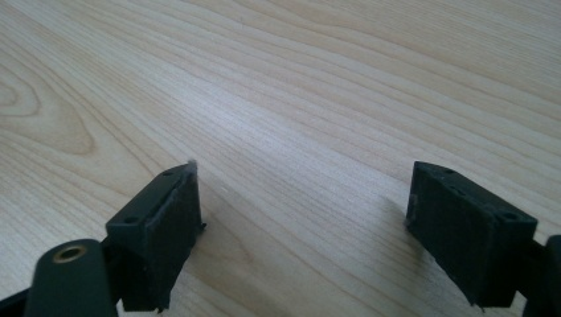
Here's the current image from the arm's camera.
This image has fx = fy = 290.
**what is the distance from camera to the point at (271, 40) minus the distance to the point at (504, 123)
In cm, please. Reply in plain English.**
Looks like 2.8cm.

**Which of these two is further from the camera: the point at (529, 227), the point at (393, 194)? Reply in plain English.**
The point at (393, 194), by depth.

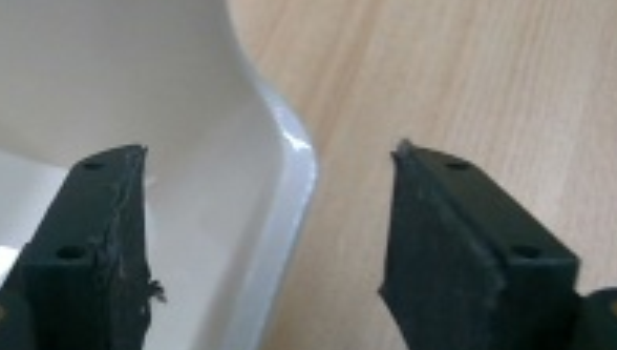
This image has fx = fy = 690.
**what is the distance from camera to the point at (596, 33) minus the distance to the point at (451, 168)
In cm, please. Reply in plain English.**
Looks like 10.5cm.

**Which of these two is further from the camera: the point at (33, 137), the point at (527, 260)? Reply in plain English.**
The point at (33, 137), by depth.

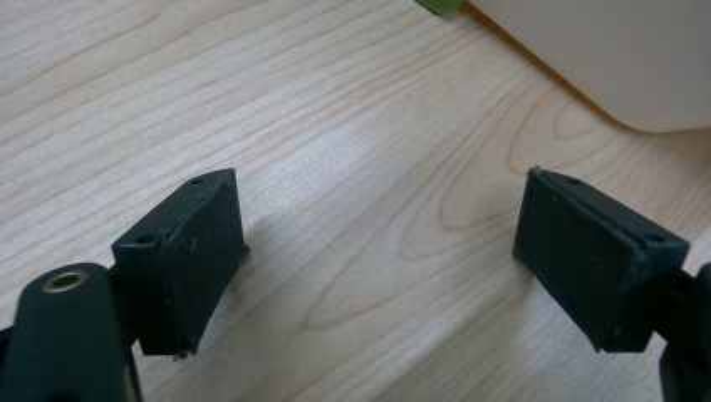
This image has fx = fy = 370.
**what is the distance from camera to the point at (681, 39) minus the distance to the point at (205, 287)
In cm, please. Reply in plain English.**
Looks like 2.4cm.

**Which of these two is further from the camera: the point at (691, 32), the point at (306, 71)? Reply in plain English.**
The point at (306, 71), by depth.

